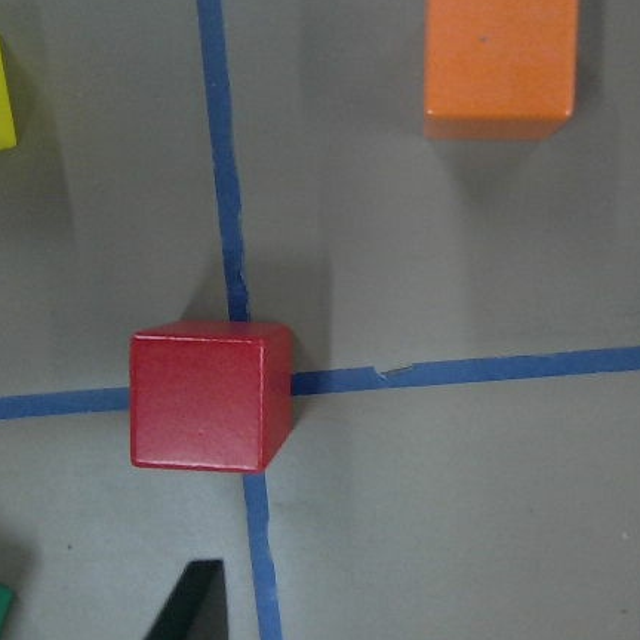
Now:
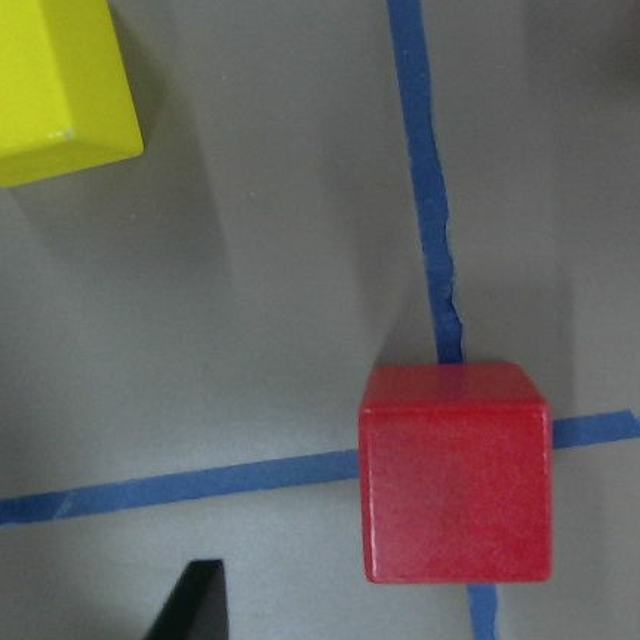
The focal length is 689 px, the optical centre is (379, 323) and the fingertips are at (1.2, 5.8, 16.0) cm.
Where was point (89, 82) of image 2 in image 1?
out of view
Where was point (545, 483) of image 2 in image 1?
[259, 396]
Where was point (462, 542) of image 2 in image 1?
[195, 438]
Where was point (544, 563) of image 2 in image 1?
[254, 457]
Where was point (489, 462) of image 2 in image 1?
[219, 378]
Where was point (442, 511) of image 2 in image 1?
[182, 413]
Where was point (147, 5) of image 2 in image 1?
[26, 36]
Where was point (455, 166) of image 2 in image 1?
[247, 172]
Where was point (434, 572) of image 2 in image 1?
[176, 459]
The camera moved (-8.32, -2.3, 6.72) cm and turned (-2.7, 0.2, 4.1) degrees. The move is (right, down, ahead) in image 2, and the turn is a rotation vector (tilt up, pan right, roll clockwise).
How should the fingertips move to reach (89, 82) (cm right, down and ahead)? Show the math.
Match in image 1: out of view, so can't triangulate
Depth by eye ≈ 18.0 cm
Right of the camera = (x - centre x) * depth / focal length = (89 - 379) * 18.0 / 689 = -7.6 cm
Down from the camera = (y - centre y) * depth / focal length = (82 - 323) * 18.0 / 689 = -6.3 cm
Offset = (right, down, depth) - fingertips = (-7.6, -6.3, 18.0) - (1.2, 5.8, 16.0) = (-8.8, -12.1, 2.0) cm
Between the fingers? no
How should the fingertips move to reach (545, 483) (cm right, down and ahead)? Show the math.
Match in image 1: (259, 396)
Lens distortion: small
With the camera's turn undone = (259, 396) rotated by (2.7, -0.2, -4.1) degrees = (261, 372)
Shift in x = 261 - 545 = -284 px
Pixels from centre = 261 - 379 = -118 px
Depth = (focal length * move right - pixels from centre * move ahead) / shift = (689 * (-8.32) - (-118) * 6.72) / (-284) = (-5732.48 - (-792.96)) / (-284) = -4939.52 / (-284) = 17.4 cm
Right of the camera = (x - centre x) * depth / focal length = (545 - 379) * 17.4 / 689 = 4.2 cm
Down from the camera = (y - centre y) * depth / focal length = (483 - 323) * 17.4 / 689 = 4.0 cm
Offset = (right, down, depth) - fingertips = (4.2, 4.0, 17.4) - (1.2, 5.8, 16.0) = (3.0, -1.8, 1.4) cm
Between the fingers? no
